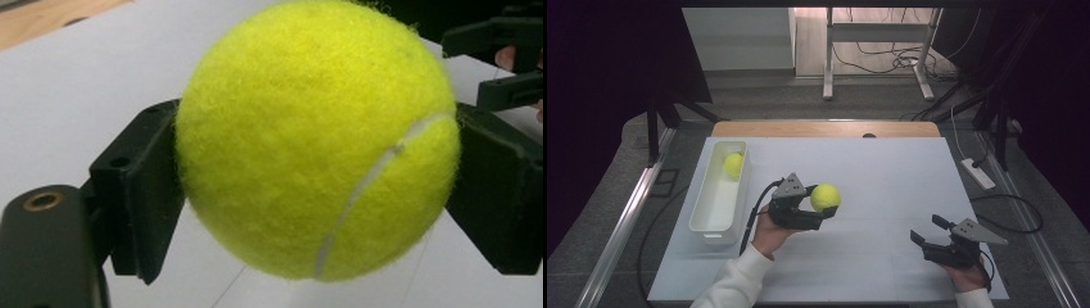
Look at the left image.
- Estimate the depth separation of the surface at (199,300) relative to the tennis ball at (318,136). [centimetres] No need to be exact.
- about 15 centimeters
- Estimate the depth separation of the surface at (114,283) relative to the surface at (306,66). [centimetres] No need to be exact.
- about 15 centimeters
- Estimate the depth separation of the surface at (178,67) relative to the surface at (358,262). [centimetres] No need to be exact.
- about 29 centimeters
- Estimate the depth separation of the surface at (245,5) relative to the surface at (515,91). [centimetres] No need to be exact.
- about 21 centimeters
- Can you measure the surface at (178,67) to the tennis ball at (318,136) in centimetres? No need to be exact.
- about 33 centimeters
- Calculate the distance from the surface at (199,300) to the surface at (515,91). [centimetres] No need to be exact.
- about 25 centimeters
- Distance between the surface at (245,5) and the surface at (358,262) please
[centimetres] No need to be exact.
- about 45 centimeters
